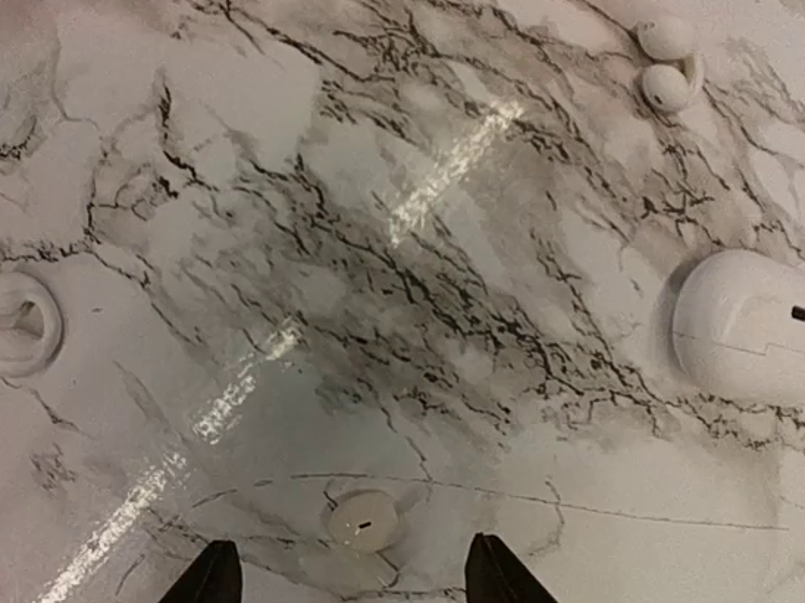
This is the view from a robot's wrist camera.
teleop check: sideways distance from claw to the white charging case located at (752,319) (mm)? right by 98 mm
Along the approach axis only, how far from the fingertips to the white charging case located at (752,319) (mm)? 25 mm
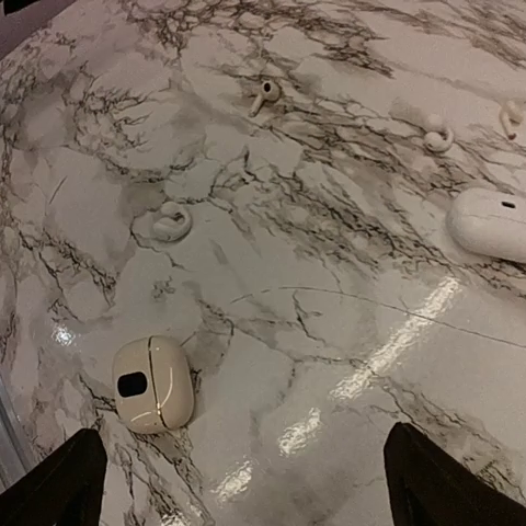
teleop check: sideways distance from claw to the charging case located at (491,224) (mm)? right by 135 mm
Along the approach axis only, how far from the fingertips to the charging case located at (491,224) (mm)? 104 mm
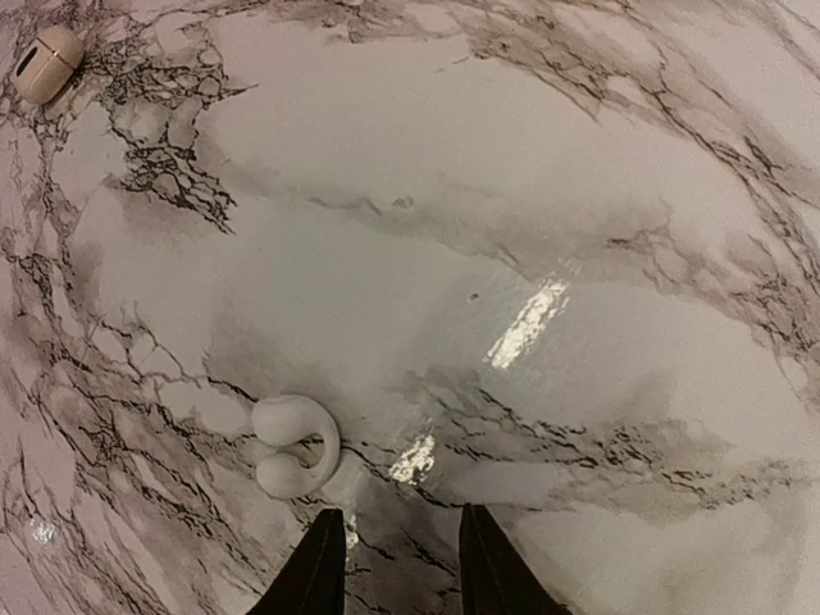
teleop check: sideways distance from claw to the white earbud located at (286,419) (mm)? left by 29 mm
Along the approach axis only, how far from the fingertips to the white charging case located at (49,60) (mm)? 133 mm
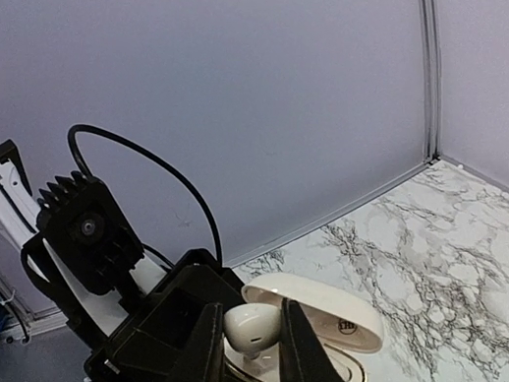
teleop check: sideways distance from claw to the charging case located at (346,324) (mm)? right by 31 mm
